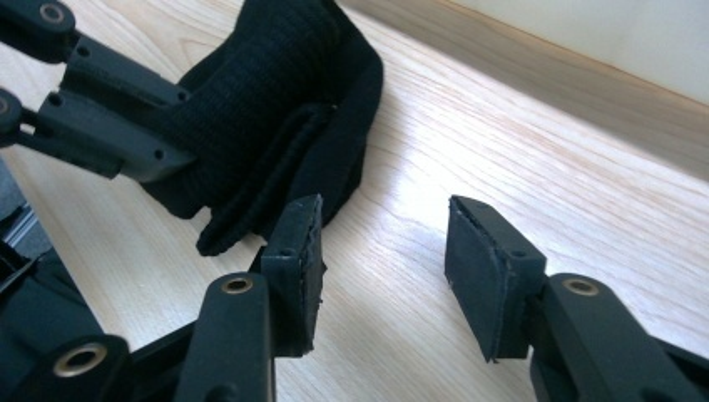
Is it the sock located at 276,92 or pixel 29,94 that's farther from the camera?
(a) pixel 29,94
(b) the sock located at 276,92
(a) pixel 29,94
Based on this photo, what's the distance between pixel 346,84 and the sock located at 276,92?
(a) 2.8 centimeters
(b) 1.0 centimeters
(c) 1.7 centimeters
(a) 2.8 centimeters
From the camera's point of view, which is nearer: pixel 218,369 or pixel 303,280?
(a) pixel 218,369
(b) pixel 303,280
(a) pixel 218,369
please estimate depth for pixel 52,163
(a) 13.3 centimeters
(b) 32.8 centimeters
(c) 20.9 centimeters
(d) 8.5 centimeters
(c) 20.9 centimeters
How far does pixel 678,260 lie from the point of view of this shot?
(a) 11.0 centimeters
(b) 5.3 centimeters
(a) 11.0 centimeters
In this picture, how far from the camera is pixel 663,168?
(a) 11.9 centimeters
(b) 24.6 centimeters
(c) 2.8 centimeters
(d) 5.8 centimeters
(a) 11.9 centimeters
I want to know how far pixel 346,84 is from the camera.
(a) 30.7 centimeters
(b) 14.2 centimeters
(b) 14.2 centimeters
